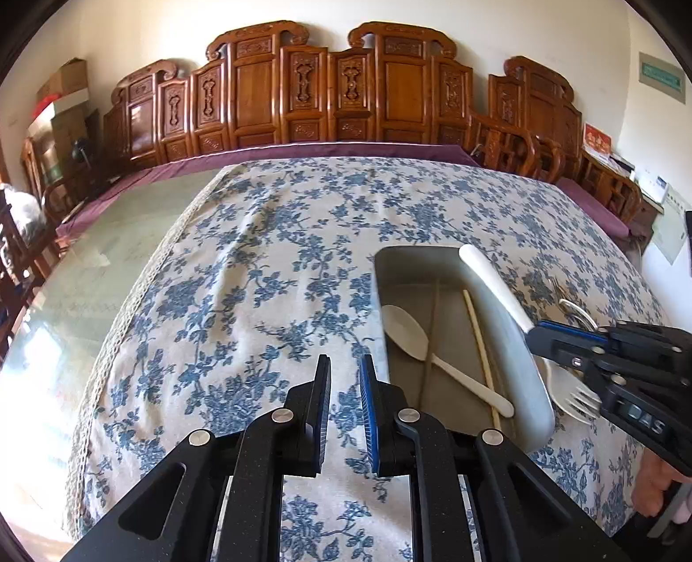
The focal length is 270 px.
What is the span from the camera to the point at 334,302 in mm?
286

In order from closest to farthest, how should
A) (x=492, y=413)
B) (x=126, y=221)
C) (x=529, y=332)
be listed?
1. (x=529, y=332)
2. (x=492, y=413)
3. (x=126, y=221)

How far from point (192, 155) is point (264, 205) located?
113.1cm

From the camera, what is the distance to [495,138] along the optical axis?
87.8 cm

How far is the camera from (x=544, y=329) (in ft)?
0.422

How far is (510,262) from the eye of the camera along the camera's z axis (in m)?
0.344

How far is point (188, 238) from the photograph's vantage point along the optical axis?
380mm

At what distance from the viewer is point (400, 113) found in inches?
43.26

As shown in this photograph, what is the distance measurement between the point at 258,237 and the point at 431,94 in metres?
1.197

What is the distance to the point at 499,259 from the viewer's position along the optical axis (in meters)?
0.348

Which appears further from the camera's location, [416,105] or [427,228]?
[416,105]

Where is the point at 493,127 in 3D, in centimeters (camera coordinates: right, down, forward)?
(60.6, -64.8, 87.4)

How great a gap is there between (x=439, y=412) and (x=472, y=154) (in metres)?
1.223

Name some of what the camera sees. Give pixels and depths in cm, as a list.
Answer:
- floral tablecloth [258, 260]: 33.9 cm
- pale chopstick [477, 336]: 24.8 cm
- white spoon [406, 327]: 23.9 cm

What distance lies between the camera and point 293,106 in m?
1.078

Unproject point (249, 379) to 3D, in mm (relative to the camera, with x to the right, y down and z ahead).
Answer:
(-86, 86, 219)

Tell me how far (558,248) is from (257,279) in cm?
50.2
